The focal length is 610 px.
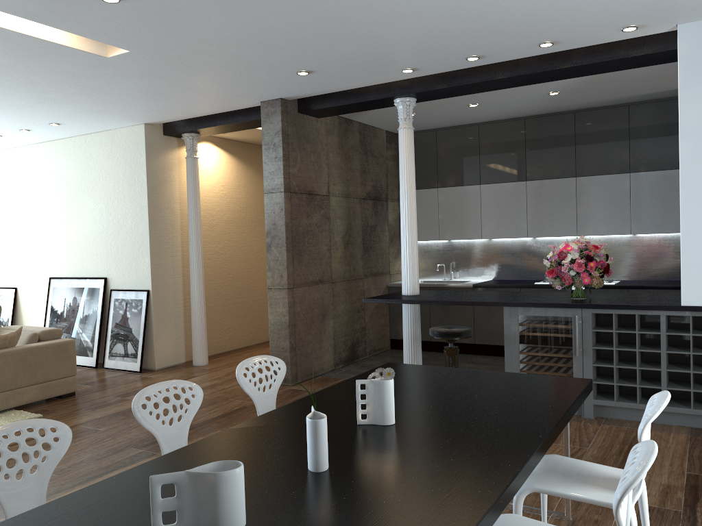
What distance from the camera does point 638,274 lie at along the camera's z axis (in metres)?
7.41

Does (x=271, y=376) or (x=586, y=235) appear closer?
(x=271, y=376)

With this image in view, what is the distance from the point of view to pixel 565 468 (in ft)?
8.90

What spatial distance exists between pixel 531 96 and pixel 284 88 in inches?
106

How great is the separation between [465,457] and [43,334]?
5345mm

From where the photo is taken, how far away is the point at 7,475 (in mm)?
4071

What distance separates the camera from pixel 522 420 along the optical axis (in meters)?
2.50

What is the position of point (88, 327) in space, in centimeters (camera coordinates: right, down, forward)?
(-339, 83, 783)

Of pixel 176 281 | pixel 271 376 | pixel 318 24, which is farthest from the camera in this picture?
pixel 176 281

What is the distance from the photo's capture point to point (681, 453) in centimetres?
407

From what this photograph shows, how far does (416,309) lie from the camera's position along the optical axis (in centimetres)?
609

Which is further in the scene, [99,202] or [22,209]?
[22,209]

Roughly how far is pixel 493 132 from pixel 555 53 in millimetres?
2729

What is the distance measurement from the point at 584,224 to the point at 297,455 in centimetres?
610

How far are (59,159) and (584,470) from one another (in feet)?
25.4

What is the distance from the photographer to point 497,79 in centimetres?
542

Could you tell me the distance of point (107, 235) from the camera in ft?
25.4

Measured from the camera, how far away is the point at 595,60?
4.99 metres

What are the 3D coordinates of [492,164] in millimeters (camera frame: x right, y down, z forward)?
(1837, -1286, 7891)

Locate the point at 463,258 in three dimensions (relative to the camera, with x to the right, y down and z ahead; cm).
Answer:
(158, -6, 854)

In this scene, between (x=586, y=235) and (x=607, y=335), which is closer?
(x=607, y=335)

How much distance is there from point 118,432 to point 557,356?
12.0 ft

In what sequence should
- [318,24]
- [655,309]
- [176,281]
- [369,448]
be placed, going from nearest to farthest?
[369,448]
[318,24]
[655,309]
[176,281]
